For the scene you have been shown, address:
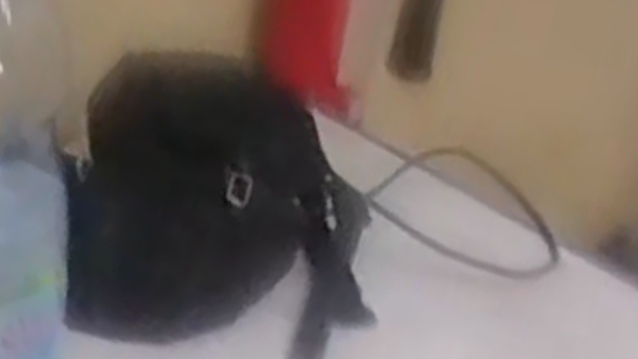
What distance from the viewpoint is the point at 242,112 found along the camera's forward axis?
2.532ft

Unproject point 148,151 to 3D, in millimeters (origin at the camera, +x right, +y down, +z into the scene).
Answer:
(-117, -19, 773)

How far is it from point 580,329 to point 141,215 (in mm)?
309

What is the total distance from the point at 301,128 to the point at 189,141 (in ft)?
0.27

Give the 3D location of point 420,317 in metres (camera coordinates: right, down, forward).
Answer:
(0.068, 0.093, 0.794)

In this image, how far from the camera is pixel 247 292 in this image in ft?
2.65

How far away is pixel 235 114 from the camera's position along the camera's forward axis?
30.34 inches

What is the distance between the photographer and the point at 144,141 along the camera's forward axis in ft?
2.52

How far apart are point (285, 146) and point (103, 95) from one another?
13.0 centimetres

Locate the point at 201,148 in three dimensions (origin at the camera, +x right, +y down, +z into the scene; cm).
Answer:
(-8.0, -2.1, 77.6)

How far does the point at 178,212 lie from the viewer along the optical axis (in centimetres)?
78.9

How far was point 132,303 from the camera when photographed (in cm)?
80.6

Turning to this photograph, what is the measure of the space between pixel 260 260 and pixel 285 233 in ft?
0.09

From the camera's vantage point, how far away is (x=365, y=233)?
80.0cm

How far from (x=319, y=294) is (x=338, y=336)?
0.03 meters

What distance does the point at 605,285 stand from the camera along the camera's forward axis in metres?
0.82

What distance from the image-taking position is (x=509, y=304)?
81.1 centimetres

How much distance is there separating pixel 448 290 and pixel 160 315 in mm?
202
